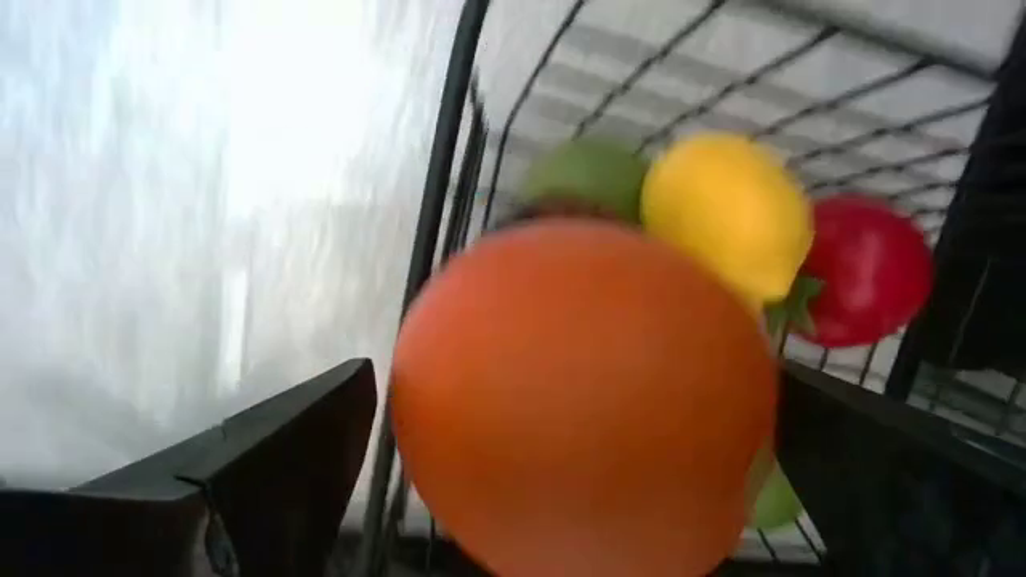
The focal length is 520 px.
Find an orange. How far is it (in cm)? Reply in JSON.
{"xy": [585, 371], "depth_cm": 9.5}
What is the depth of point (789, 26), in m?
0.248
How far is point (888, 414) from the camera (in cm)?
7.6
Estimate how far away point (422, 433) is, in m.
0.102
